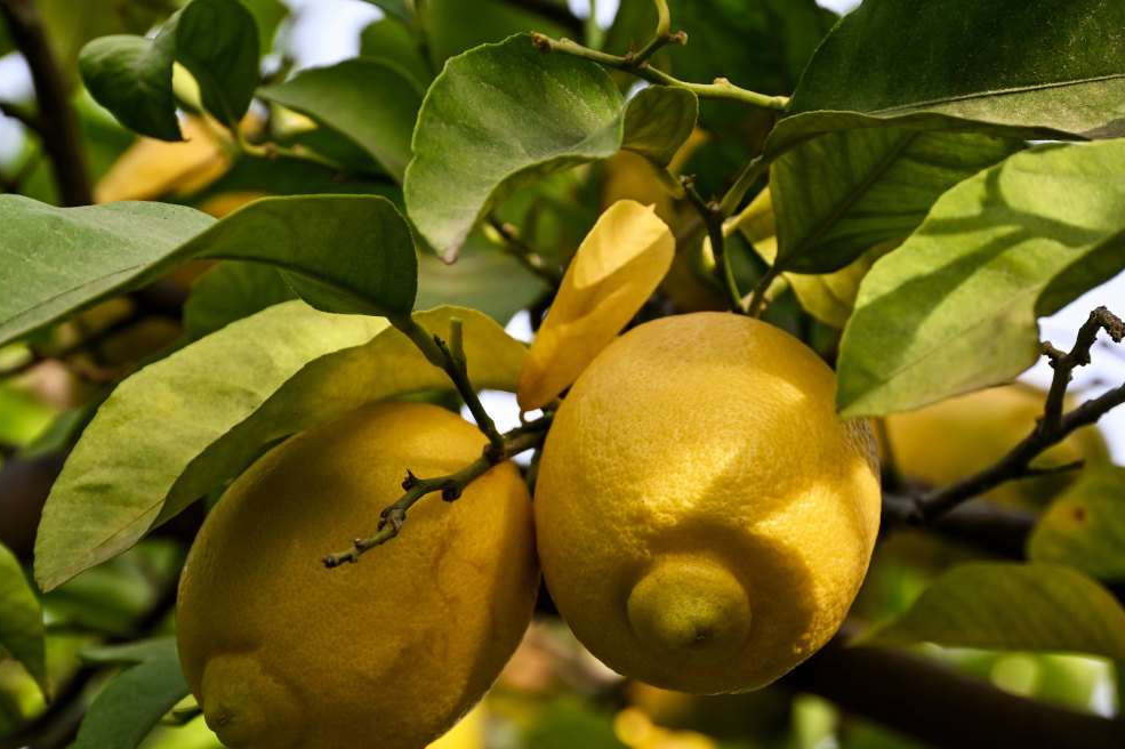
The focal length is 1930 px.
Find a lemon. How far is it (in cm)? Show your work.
Position in the image: (705, 504)
Edges: (699, 691), (713, 313)
Apparent size = √((713 - 699)² + (691 - 313)²) = 378 px
True size ≈ 7.3 cm
Distance = focal length × true size / apparent size = 1930 × 7.3 / 378 = 37.3 cm
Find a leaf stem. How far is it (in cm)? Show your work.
Position in the image: (659, 75)
Edges: (530, 37), (785, 105)
Apparent size = √((785 - 530)² + (105 - 37)²) = 264 px
True size ≈ 5.3 cm
Distance = focal length × true size / apparent size = 1930 × 5.3 / 264 = 38.7 cm
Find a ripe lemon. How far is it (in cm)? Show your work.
Position in the image: (364, 613)
Edges: (225, 742), (485, 439)
Apparent size = √((485 - 225)² + (742 - 439)²) = 399 px
True size ≈ 8.1 cm
Distance = focal length × true size / apparent size = 1930 × 8.1 / 399 = 39.2 cm
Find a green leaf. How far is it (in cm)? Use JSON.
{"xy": [98, 265], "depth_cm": 34.1}
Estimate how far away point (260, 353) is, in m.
0.416
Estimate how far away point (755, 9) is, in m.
0.498
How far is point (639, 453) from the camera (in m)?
0.370
